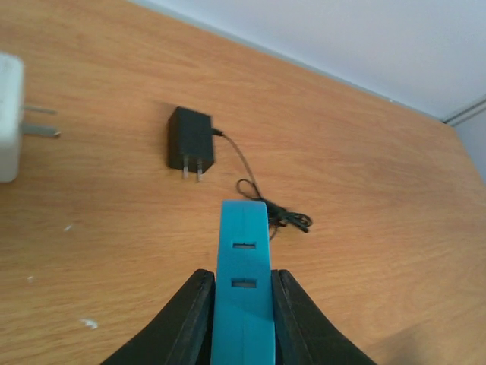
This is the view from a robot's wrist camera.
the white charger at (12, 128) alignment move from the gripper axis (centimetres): left: 11, up: 3
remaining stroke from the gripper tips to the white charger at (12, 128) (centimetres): 7
